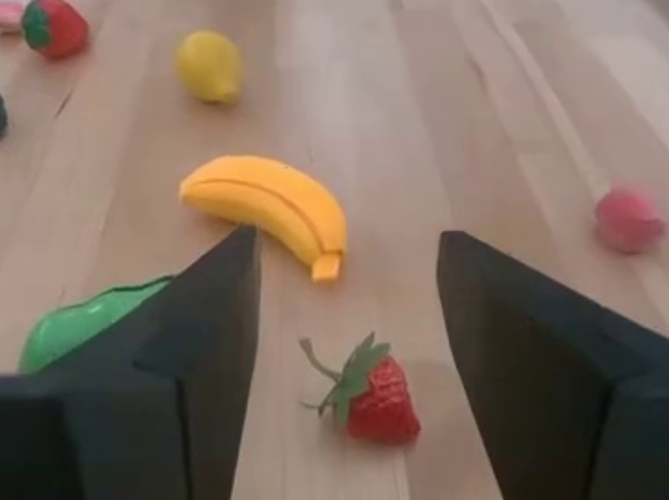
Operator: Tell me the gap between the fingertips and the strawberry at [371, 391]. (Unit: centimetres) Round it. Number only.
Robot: 13
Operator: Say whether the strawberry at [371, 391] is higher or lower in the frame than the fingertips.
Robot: lower
